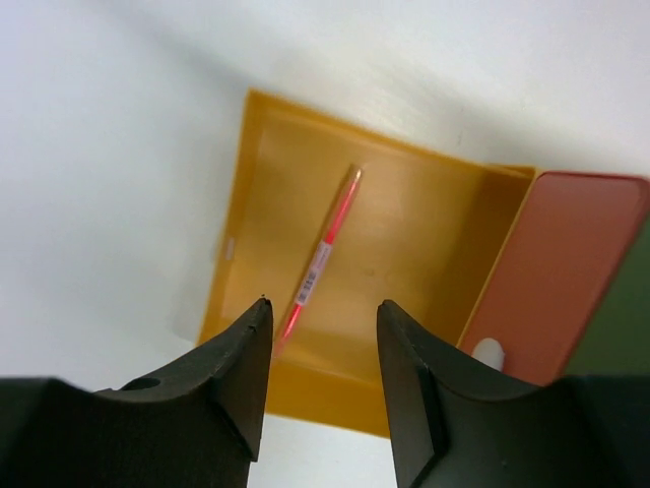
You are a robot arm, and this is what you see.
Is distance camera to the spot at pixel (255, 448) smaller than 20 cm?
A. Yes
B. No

A

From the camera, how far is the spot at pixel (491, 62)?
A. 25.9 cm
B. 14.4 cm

A

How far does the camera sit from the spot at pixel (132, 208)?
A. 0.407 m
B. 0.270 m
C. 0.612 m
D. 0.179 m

B

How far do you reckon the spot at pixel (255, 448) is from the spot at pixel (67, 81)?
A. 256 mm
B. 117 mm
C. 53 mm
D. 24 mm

A

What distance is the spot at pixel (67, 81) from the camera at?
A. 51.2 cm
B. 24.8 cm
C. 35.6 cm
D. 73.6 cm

B

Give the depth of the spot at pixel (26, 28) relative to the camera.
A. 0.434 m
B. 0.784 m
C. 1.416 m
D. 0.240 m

D

